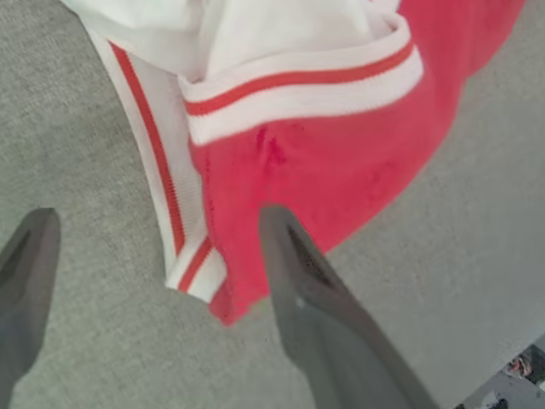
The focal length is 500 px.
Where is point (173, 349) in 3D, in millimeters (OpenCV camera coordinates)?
(-33, 48, 170)

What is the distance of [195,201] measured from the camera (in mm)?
161

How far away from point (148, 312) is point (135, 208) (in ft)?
0.112

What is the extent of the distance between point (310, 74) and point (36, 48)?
0.264ft

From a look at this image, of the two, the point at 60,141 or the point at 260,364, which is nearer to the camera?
the point at 60,141

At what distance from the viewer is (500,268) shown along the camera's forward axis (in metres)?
0.252

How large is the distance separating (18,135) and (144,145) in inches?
1.51

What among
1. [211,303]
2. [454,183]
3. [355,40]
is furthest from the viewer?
[454,183]

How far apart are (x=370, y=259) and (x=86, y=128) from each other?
12.2 cm

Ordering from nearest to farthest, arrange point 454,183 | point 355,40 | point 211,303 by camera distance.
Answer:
point 355,40 → point 211,303 → point 454,183

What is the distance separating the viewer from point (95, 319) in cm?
15.4

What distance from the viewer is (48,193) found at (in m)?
0.141

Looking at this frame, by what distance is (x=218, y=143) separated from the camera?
0.420 feet

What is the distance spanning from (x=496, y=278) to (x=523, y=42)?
0.107 m

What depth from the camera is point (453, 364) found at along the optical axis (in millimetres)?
243

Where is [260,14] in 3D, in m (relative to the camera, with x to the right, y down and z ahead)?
(-0.003, -0.047, 0.121)

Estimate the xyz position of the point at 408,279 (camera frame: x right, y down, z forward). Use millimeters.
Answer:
(53, 29, 223)

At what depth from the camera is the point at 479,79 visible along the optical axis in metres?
0.229

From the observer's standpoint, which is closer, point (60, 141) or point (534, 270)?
point (60, 141)

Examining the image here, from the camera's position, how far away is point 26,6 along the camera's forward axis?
0.435 feet

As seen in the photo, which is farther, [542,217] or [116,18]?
[542,217]

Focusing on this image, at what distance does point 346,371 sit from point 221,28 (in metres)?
0.082

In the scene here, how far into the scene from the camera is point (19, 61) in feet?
0.437
